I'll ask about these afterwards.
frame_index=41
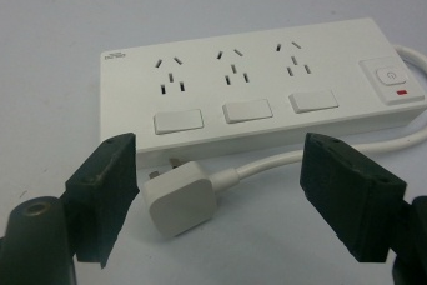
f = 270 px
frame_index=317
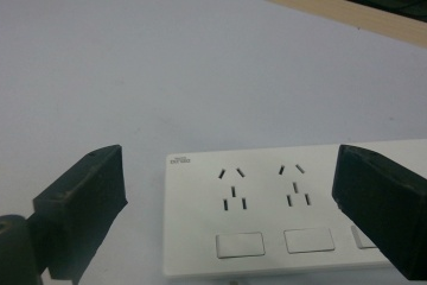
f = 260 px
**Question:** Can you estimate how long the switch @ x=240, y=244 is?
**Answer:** It comes to about 2.9 centimeters.

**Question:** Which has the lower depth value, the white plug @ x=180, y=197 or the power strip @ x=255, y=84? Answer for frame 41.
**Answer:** The white plug, I think.

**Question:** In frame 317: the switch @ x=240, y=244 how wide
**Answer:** Roughly 1.4 centimeters.

